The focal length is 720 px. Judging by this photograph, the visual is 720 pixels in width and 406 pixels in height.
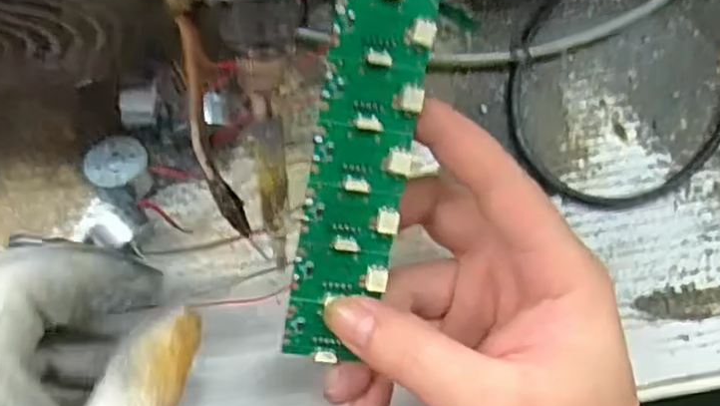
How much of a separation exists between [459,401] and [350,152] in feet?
0.270

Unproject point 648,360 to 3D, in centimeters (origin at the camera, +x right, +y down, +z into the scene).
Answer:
(11.9, 6.5, 30.0)

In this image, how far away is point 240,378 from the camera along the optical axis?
0.908 ft

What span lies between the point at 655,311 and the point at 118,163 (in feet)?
0.740

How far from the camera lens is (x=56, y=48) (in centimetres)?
27.0

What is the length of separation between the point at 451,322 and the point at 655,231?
0.107 meters

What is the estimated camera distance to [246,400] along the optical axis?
0.908 feet

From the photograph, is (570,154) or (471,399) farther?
(570,154)

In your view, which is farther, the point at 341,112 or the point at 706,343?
the point at 706,343

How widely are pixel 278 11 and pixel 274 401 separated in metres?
0.162

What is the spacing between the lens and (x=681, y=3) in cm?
32.6

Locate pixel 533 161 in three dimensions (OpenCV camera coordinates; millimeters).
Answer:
(72, -18, 303)

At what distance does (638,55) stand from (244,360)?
21.4 cm

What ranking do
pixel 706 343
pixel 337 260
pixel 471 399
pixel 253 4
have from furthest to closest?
pixel 706 343, pixel 337 260, pixel 471 399, pixel 253 4

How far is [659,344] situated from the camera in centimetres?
30.1

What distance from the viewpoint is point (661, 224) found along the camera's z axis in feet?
1.014

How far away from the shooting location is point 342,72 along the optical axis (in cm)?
22.0

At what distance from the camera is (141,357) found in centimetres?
20.9

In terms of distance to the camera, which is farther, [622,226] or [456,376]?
[622,226]

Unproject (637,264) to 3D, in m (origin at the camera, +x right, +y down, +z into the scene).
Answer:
(0.117, 0.026, 0.306)

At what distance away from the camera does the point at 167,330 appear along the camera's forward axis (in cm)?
21.5

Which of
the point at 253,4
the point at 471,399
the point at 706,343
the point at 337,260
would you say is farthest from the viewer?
the point at 706,343
